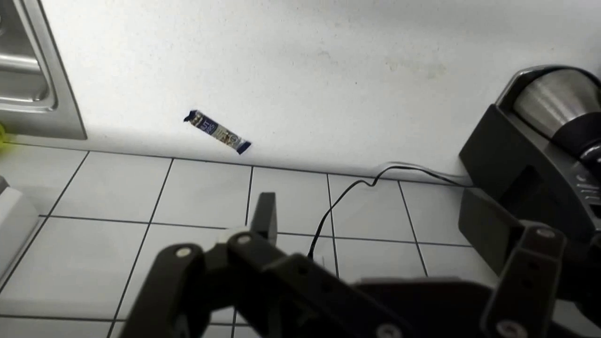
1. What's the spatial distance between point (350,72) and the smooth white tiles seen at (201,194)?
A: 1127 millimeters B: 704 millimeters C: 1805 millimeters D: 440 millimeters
D
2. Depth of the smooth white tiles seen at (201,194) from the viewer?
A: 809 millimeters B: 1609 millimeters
A
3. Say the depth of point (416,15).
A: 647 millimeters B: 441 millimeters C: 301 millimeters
A
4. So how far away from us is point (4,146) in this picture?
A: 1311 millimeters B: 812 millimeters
B
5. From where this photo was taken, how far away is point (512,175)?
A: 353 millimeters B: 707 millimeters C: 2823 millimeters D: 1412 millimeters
B
